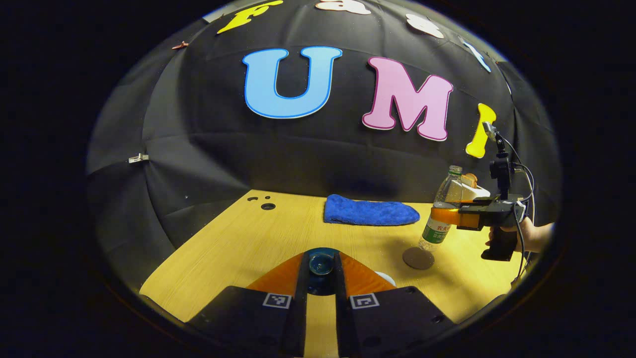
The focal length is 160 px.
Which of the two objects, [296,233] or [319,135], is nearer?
[296,233]

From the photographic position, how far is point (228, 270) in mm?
245

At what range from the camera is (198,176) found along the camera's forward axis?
534mm

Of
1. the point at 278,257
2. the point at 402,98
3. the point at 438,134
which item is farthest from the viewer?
the point at 438,134

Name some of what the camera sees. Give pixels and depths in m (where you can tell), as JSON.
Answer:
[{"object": "bottle", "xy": [435, 231], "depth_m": 0.250}, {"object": "blue teacup lid", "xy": [320, 263], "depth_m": 0.122}, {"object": "brown coaster", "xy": [418, 258], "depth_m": 0.296}, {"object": "blue towel", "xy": [370, 213], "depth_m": 0.524}, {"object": "wooden table", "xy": [238, 248], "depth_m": 0.320}, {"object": "white teacup", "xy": [386, 277]}]

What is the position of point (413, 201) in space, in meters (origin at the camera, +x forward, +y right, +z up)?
(0.608, 0.423, -0.100)

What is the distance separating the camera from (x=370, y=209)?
55.1 cm

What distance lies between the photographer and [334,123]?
481mm

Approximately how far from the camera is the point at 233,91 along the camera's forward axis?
40.7cm

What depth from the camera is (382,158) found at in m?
0.530

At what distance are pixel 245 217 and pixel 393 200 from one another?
0.582m

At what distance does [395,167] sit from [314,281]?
54.8 centimetres

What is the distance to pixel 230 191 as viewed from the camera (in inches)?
24.96

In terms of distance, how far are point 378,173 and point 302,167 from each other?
0.941ft

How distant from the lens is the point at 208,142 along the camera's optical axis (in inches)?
19.98

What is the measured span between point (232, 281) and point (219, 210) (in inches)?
19.41

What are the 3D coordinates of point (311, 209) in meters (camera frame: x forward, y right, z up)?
(0.571, -0.025, -0.116)

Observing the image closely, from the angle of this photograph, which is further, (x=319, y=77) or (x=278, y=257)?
(x=319, y=77)
